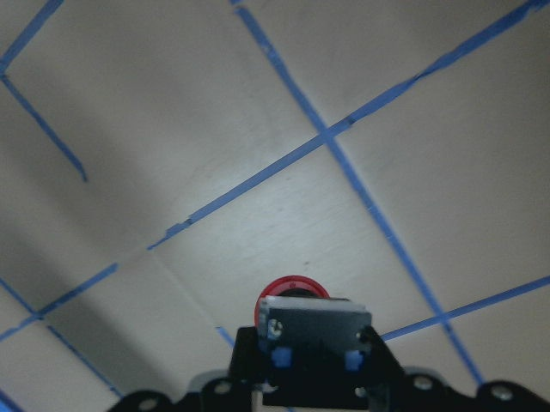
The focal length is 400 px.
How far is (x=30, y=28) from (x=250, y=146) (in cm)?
23.6

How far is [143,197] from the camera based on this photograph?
1.448 feet

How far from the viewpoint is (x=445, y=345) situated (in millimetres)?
455

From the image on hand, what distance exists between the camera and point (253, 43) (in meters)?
0.345

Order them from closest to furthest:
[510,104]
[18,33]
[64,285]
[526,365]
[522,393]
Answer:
[522,393] → [510,104] → [18,33] → [526,365] → [64,285]

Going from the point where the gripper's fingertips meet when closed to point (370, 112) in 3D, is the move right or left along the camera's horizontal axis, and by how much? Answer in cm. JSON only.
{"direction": "right", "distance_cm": 7.1}

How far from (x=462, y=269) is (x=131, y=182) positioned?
360 mm

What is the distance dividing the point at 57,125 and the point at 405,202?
366 mm

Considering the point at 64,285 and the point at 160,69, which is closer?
the point at 160,69

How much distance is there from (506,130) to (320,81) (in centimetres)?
16.3

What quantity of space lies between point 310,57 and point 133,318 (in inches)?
15.90

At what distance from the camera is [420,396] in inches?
4.10

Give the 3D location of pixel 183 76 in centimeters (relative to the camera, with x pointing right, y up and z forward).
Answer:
(-8.6, 12.0, 37.0)

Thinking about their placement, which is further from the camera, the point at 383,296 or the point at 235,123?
the point at 383,296

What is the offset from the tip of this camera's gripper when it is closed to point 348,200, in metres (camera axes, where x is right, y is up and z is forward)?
(0.059, 0.063, 0.236)

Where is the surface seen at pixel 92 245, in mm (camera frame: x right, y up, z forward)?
(-225, -48, 488)

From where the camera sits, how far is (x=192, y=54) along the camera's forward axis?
359 mm

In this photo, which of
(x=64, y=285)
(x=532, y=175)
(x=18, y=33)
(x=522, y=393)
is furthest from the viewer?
(x=64, y=285)

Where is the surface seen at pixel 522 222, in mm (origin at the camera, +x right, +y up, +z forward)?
(229, -16, 372)

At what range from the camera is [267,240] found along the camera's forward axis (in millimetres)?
436

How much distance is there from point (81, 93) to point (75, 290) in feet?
0.892

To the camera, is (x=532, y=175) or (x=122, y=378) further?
(x=122, y=378)

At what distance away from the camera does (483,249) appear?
392 mm

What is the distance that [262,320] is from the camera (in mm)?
144

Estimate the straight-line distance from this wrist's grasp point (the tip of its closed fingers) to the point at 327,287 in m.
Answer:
0.295

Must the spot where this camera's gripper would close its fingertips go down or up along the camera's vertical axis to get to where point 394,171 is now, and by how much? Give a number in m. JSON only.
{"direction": "up", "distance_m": 0.090}

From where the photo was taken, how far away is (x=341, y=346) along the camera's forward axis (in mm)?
138
